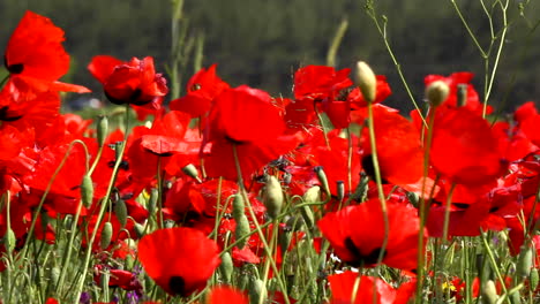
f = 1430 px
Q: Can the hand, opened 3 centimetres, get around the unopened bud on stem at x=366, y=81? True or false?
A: true
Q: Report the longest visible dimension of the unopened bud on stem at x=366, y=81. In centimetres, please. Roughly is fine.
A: I'd put the unopened bud on stem at x=366, y=81 at 2 centimetres.
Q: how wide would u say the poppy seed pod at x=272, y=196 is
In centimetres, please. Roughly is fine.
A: I'd say 1 centimetre.
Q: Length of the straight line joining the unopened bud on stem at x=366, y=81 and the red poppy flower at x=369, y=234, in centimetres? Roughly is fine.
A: Somewhere around 11 centimetres.
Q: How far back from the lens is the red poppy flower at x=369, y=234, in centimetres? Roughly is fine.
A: It's roughly 81 centimetres from the lens.
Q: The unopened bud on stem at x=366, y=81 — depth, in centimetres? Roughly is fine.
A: Approximately 75 centimetres.
